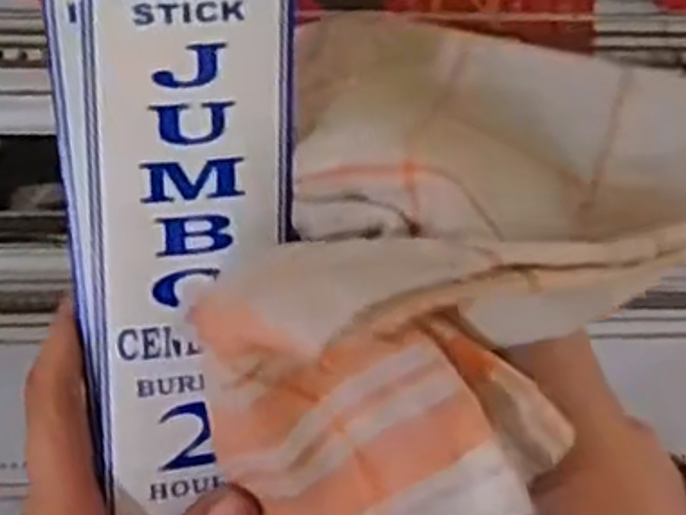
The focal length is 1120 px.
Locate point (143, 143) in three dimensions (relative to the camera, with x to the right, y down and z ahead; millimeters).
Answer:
(-52, -30, 286)

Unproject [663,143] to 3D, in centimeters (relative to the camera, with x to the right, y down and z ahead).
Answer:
(9.1, -3.3, 33.0)

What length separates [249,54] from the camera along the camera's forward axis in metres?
0.287

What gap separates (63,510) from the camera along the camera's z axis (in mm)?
304

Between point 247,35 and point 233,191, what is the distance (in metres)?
0.042

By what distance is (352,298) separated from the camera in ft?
0.775

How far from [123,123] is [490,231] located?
0.318ft

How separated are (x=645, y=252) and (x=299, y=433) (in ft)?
0.317

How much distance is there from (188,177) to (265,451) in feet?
0.245

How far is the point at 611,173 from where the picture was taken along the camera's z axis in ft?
1.083

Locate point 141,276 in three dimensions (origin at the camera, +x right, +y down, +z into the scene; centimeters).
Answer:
(-5.5, 0.5, 29.8)

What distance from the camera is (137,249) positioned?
0.968 ft

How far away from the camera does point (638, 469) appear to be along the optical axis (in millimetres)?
320

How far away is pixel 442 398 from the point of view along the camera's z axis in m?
0.270

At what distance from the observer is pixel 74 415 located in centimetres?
31.0

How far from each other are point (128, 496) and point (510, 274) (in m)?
0.138

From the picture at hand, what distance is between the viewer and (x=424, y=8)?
0.581 m
